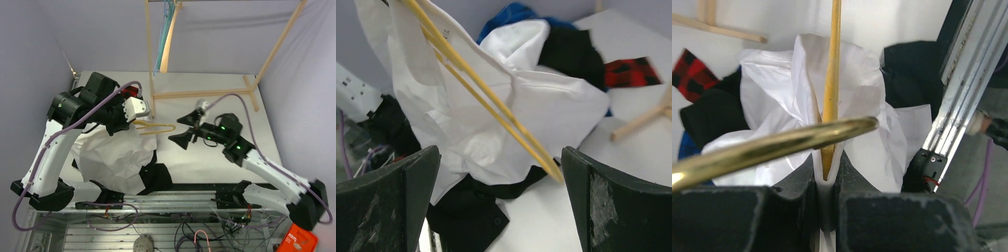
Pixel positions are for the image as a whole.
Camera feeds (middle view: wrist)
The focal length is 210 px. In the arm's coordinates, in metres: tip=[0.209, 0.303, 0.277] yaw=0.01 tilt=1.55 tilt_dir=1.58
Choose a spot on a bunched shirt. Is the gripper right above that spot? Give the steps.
Bunched shirt: at (556, 110)
Spot straight below the gripper: (537, 228)
Error right in the picture ≈ 0.055 m
Error up in the picture ≈ 0.148 m
Picture right, in the arm's axes = (cos(yaw), sin(yaw)) = (cos(0.01), sin(0.01)) = (1.000, 0.010)
Picture up, in the arm's axes = (-sin(yaw), cos(yaw)) = (-0.010, 1.000)
Move = error right · picture right + error up · picture up = 0.055 · (1.000, 0.010) + 0.148 · (-0.010, 1.000) = (0.054, 0.149) m
New position = tip + move = (0.209, 0.303) + (0.054, 0.149) = (0.263, 0.452) m
Distance to move = √(0.054² + 0.149²) = 0.158 m
Lined up (within 0.02 m)? 0.158 ≥ 0.02, so no
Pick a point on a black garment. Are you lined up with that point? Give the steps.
Black garment: at (572, 49)
Spot straight below the gripper: (537, 228)
Error right in the picture ≈ 0.108 m
Error up in the picture ≈ 0.292 m
Picture right, in the arm's axes = (cos(yaw), sin(yaw)) = (cos(0.01), sin(0.01)) = (1.000, 0.010)
Picture up, in the arm's axes = (-sin(yaw), cos(yaw)) = (-0.010, 1.000)
Move = error right · picture right + error up · picture up = 0.108 · (1.000, 0.010) + 0.292 · (-0.010, 1.000) = (0.105, 0.293) m
New position = tip + move = (0.209, 0.303) + (0.105, 0.293) = (0.314, 0.596) m
Distance to move = √(0.105² + 0.293²) = 0.311 m
Lined up (within 0.02 m)? 0.311 ≥ 0.02, so no
